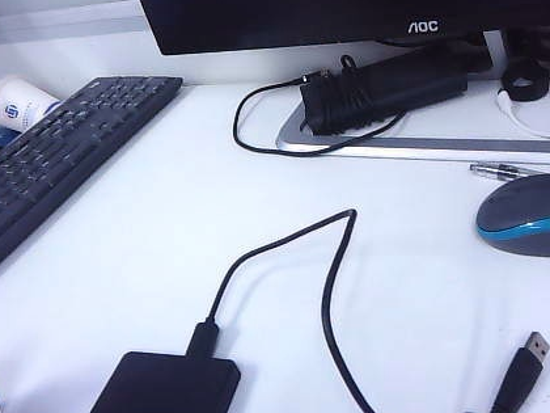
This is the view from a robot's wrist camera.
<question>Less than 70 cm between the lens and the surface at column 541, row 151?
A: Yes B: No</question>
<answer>A</answer>
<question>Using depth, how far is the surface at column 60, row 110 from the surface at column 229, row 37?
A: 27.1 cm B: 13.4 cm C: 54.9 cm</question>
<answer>A</answer>
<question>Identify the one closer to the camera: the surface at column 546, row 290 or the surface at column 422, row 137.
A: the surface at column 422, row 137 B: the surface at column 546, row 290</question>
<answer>B</answer>
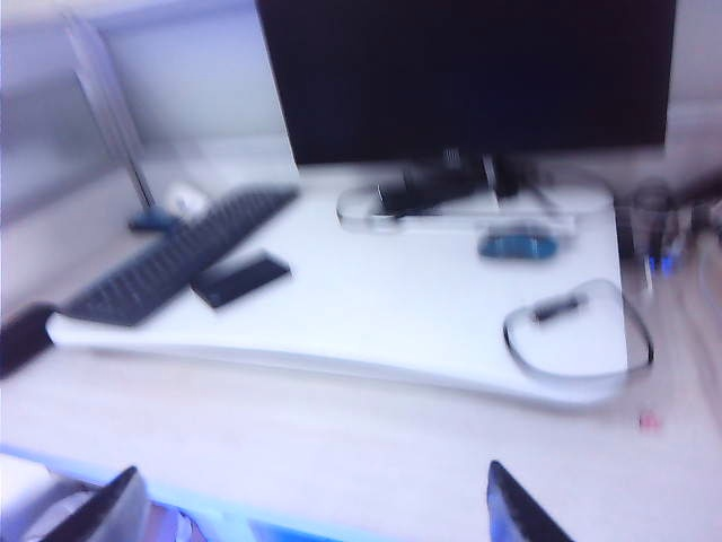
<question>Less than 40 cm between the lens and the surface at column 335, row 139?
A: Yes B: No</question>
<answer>B</answer>
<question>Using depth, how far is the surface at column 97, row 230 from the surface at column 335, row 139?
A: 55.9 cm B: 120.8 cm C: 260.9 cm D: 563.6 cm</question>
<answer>A</answer>
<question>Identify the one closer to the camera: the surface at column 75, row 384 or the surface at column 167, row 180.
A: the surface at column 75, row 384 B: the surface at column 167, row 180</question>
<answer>A</answer>
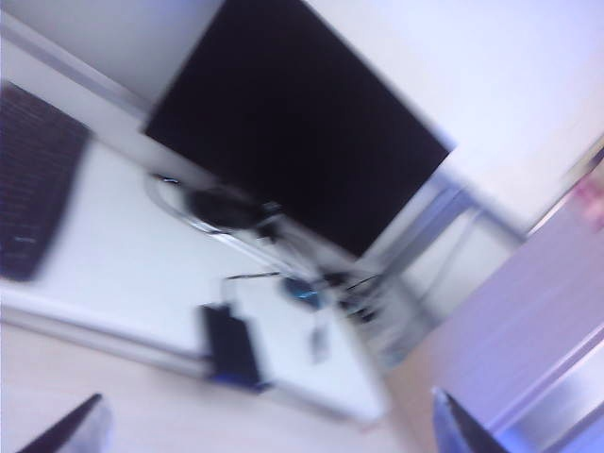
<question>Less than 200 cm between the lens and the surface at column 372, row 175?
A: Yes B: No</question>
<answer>A</answer>
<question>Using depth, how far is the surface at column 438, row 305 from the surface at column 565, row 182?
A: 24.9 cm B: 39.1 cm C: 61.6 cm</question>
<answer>C</answer>
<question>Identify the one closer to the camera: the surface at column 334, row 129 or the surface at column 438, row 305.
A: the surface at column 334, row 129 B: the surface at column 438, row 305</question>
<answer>A</answer>
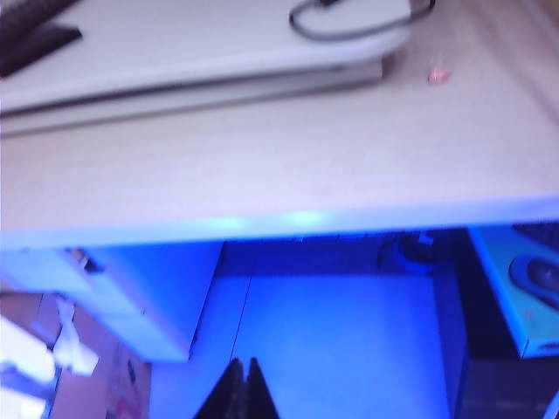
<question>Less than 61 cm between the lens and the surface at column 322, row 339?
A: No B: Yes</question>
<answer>A</answer>
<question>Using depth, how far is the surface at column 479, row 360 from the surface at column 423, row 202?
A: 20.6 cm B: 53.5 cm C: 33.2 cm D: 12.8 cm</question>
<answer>C</answer>
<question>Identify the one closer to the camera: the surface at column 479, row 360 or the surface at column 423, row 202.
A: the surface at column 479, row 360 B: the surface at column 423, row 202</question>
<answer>B</answer>
